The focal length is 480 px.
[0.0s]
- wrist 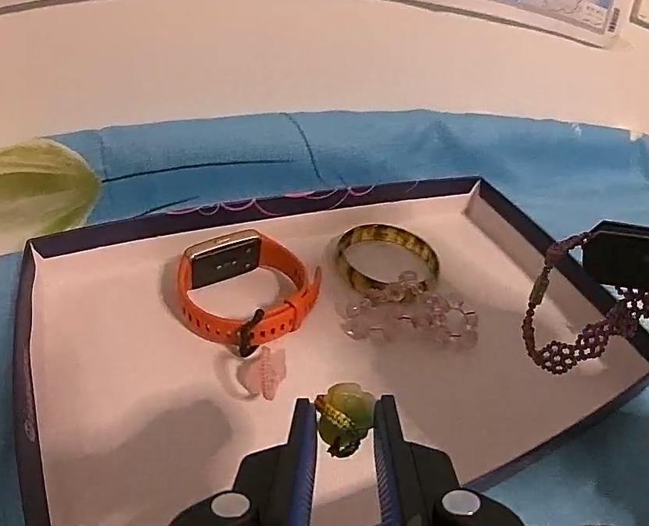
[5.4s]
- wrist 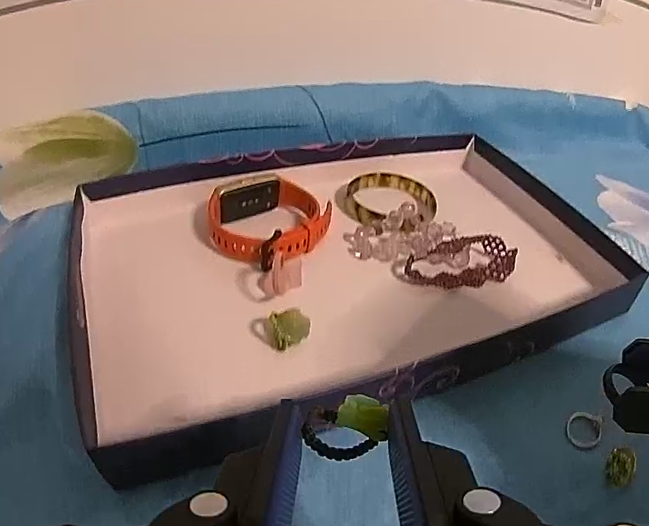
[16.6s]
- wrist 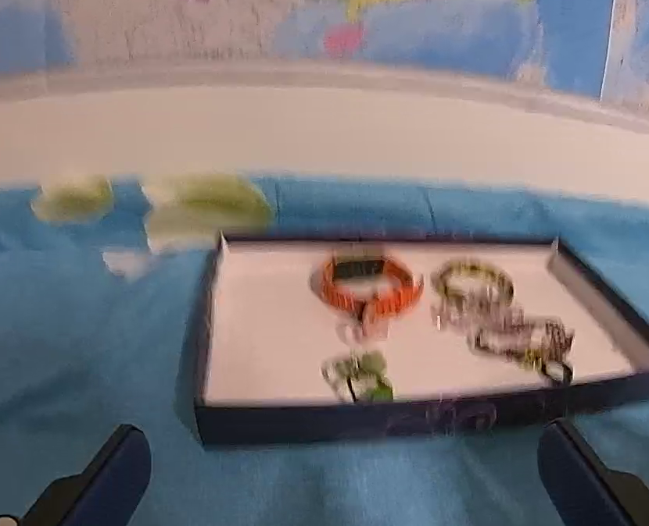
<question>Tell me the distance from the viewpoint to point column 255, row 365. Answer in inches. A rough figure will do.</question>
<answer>About 11 inches.</answer>
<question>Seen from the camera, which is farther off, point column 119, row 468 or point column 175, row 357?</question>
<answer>Point column 175, row 357.</answer>
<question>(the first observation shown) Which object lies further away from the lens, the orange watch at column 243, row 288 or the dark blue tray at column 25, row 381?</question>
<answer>The orange watch.</answer>
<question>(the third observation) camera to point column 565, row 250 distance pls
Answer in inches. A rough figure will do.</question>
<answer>About 15 inches.</answer>
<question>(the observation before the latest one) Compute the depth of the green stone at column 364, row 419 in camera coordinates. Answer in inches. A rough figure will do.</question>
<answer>About 5 inches.</answer>
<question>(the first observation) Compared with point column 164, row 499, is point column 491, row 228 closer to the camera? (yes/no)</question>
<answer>No.</answer>
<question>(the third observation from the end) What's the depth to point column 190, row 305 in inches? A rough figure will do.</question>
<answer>About 8 inches.</answer>
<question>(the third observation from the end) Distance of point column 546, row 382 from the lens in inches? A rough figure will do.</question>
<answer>About 9 inches.</answer>
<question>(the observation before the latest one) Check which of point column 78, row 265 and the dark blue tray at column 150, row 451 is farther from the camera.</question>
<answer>Point column 78, row 265.</answer>
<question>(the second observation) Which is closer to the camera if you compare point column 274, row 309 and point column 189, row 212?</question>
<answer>Point column 274, row 309.</answer>
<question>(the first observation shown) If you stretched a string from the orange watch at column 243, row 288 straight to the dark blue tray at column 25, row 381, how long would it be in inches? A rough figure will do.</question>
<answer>About 5 inches.</answer>
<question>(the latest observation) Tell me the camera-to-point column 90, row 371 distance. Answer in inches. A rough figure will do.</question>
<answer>About 10 inches.</answer>
